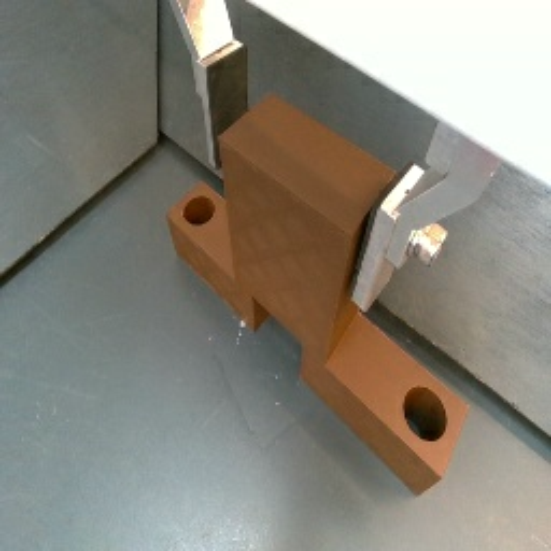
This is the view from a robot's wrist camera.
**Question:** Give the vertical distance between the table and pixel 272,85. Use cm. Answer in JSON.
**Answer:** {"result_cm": 5.2}

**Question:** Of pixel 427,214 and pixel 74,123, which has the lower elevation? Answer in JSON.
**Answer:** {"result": "pixel 74,123"}

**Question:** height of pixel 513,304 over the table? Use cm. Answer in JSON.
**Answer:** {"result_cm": 3.4}

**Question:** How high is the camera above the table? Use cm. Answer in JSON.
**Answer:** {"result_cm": 18.0}

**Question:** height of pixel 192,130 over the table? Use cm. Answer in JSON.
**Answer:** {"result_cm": 1.8}

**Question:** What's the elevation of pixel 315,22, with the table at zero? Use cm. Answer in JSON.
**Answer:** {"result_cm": 14.4}

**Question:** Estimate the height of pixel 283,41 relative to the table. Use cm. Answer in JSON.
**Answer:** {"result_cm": 6.9}

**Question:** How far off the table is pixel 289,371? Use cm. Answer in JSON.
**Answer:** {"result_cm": 0.0}

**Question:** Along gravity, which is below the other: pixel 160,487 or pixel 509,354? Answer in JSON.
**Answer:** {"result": "pixel 160,487"}

